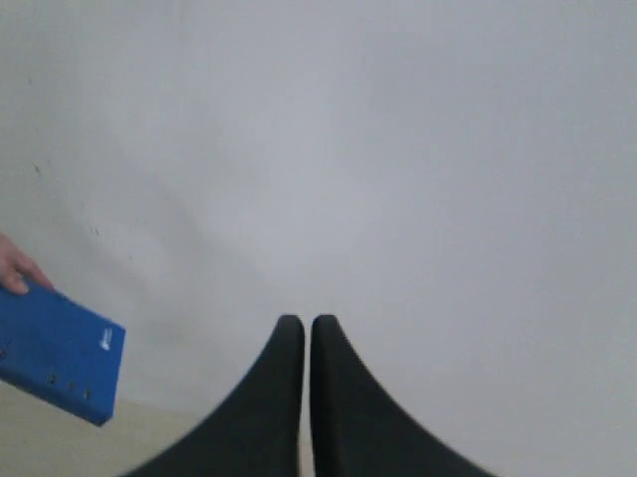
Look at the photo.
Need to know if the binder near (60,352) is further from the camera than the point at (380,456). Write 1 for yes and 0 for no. 1
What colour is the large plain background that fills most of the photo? Pale grey or off-white
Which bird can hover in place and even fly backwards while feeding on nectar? The hummingbird can hover and fly backwards.
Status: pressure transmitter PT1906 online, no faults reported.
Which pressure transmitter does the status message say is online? The transmitter reported online is PT1906.
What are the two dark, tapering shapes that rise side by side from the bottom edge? The gripper's fingers
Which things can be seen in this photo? A hand holding a flat blue object, a pale plain background and a pair of dark gripper fingers are in view.
